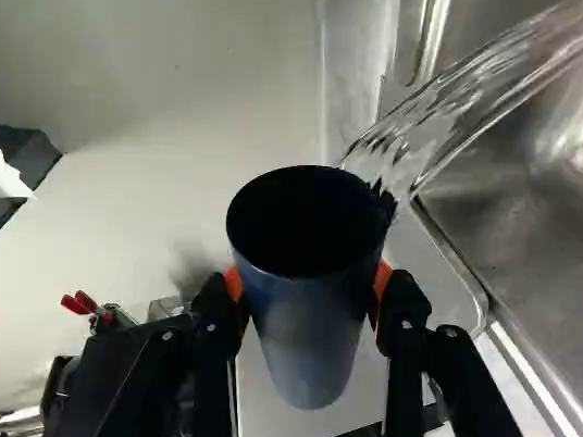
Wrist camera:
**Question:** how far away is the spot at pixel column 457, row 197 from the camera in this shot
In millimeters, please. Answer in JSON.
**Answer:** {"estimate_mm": 341}

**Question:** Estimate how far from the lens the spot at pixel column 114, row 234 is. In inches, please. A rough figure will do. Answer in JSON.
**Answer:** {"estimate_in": 22}

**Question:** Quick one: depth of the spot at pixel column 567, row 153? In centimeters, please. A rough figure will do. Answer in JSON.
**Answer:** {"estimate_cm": 32}

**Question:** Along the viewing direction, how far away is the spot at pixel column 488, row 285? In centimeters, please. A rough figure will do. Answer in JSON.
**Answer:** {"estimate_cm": 27}

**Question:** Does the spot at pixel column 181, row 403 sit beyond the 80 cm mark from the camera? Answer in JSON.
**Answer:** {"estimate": false}

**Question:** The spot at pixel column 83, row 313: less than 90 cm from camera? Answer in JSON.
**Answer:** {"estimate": true}

